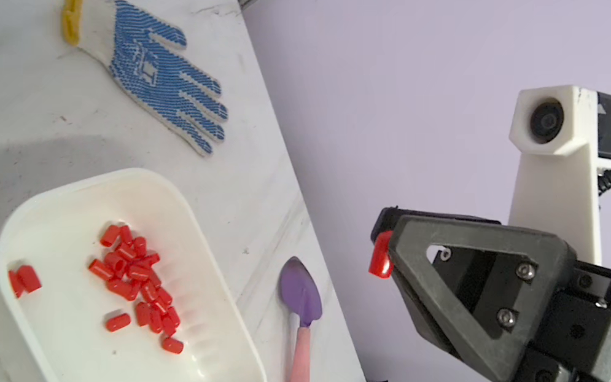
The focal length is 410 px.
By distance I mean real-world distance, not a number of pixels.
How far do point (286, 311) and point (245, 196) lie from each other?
157mm

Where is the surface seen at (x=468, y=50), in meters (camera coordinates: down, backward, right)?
(-0.203, -0.631, 0.253)

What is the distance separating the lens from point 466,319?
0.560 feet

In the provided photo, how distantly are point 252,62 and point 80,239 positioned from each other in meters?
0.445

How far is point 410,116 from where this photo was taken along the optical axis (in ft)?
2.243

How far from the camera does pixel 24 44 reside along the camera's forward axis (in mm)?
377

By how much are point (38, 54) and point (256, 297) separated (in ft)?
1.071

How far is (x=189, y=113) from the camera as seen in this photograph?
20.47 inches

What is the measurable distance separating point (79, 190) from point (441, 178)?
1.750 ft

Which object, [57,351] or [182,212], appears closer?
[57,351]

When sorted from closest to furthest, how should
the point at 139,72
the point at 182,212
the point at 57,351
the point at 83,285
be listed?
the point at 57,351
the point at 83,285
the point at 182,212
the point at 139,72

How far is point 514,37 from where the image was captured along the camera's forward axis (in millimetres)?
601

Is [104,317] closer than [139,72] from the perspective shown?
Yes

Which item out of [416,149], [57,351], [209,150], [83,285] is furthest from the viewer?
[416,149]

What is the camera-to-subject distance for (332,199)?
0.763m

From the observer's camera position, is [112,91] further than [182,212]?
Yes

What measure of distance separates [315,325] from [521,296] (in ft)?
1.531

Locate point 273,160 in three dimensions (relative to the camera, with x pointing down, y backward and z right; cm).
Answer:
(-4.5, -67.1, -5.0)

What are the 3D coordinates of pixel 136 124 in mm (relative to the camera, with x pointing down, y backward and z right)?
(-65, -452, -178)

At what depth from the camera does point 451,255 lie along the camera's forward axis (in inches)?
8.16

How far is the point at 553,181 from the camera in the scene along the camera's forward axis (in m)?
0.209

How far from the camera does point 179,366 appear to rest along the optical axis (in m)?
0.390

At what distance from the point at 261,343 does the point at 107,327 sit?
0.204 meters
